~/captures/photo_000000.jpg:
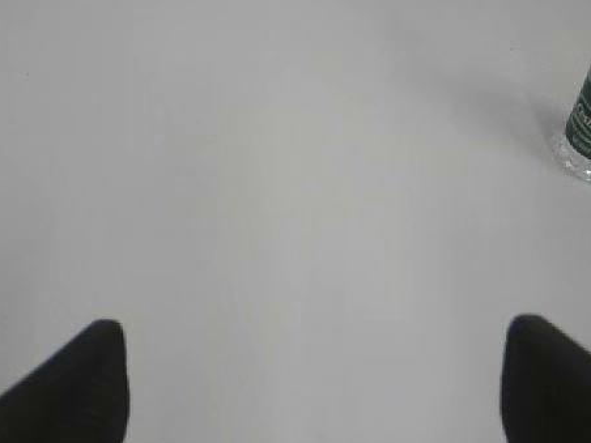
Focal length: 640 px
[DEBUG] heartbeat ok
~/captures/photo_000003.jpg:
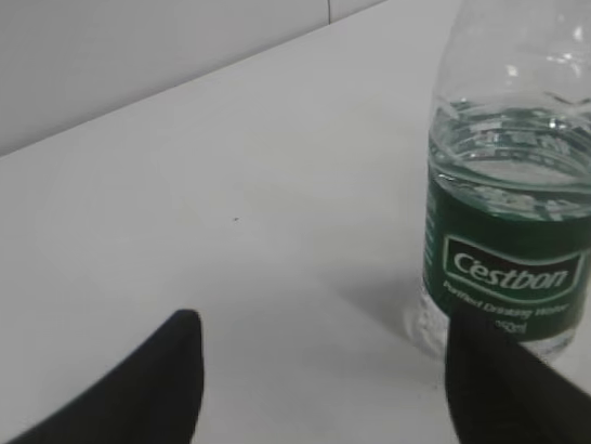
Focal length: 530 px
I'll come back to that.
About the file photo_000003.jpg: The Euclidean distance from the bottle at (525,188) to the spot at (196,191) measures 20 centimeters.
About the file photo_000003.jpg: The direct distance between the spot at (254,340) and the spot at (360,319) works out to 5 centimeters.
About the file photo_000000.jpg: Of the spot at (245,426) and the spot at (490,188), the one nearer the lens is the spot at (245,426).
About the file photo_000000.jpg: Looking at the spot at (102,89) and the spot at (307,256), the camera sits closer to the spot at (307,256).
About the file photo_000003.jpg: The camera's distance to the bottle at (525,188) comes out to 15 centimeters.
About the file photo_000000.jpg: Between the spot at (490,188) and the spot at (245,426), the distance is 24 centimeters.
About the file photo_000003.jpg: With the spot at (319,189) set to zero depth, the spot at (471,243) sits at -14 centimeters.
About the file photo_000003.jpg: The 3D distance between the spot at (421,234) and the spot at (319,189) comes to 7 centimeters.
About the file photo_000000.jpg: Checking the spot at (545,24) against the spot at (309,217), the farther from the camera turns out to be the spot at (545,24).
